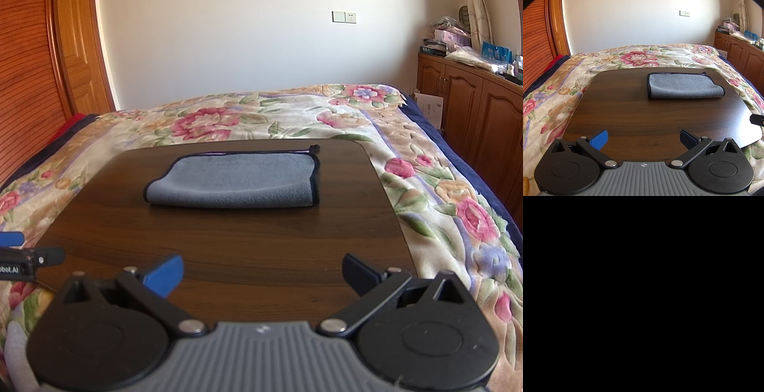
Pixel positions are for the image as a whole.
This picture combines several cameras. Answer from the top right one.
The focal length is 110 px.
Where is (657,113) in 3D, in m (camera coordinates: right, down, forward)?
(0.038, 0.025, 0.322)

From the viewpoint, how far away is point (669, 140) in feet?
0.84

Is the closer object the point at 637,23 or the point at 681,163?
the point at 681,163

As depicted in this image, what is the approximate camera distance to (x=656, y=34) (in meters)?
1.46

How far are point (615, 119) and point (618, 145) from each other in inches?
3.26

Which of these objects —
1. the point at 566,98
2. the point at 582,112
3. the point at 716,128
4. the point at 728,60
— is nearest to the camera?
the point at 716,128

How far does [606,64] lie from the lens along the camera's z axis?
0.68 m

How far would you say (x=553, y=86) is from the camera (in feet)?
1.52

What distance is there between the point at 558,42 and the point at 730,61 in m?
2.58

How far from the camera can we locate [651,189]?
0.138 feet

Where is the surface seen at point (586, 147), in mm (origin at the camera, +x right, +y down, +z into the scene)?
(-46, 34, 75)

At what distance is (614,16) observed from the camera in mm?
1244

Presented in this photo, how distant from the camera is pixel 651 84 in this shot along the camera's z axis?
411 mm

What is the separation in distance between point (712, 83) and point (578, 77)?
682 mm

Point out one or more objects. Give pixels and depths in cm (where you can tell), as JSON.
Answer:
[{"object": "wooden wardrobe", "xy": [536, 42]}, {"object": "grey towel", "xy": [685, 86], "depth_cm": 40.8}, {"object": "dark wooden board", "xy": [643, 114], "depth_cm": 32.0}, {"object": "floral cover", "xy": [553, 98], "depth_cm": 40.6}]

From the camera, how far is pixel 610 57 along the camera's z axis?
2.570ft

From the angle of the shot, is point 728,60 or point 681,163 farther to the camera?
point 728,60

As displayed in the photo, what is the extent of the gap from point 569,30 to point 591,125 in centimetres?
197.0
